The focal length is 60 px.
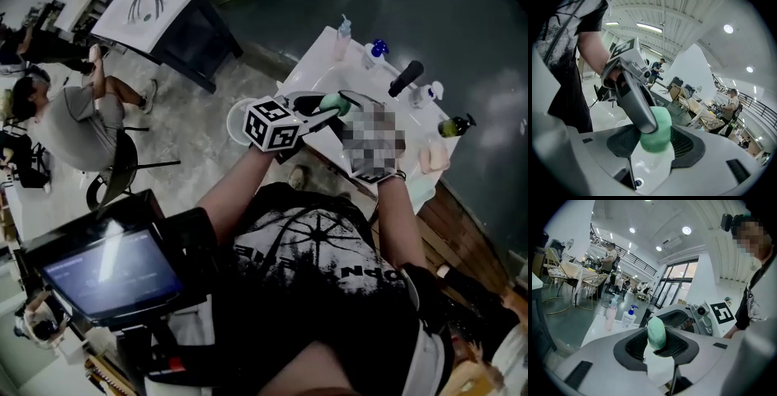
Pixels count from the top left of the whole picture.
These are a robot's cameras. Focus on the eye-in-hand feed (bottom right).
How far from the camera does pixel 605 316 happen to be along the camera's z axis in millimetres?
899

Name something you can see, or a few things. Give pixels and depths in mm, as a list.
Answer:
- blue pump [628,318]: 296 mm
- pink pump bottle [611,314]: 232 mm
- soap [656,332]: 85 mm

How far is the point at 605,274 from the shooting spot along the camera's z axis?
0.804 m

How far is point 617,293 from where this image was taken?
251.3 cm

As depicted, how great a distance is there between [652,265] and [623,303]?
555.1cm

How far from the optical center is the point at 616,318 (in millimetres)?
1087

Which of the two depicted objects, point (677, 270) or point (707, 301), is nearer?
point (707, 301)

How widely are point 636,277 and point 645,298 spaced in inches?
138.55

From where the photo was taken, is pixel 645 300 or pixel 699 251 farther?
pixel 645 300

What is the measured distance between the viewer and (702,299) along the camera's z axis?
204.0cm

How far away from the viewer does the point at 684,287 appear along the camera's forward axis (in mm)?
3332

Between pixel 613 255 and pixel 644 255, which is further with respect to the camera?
pixel 644 255

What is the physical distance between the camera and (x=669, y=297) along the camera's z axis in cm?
401.5

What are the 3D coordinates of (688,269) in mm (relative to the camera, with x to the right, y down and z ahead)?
(2280, -2065, 3491)

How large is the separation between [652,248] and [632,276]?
383.9cm

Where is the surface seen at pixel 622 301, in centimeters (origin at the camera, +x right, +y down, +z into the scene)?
(-134.4, 9.6, 222.2)

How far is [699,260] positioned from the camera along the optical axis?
2.562m

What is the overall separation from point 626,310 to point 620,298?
3.432 feet
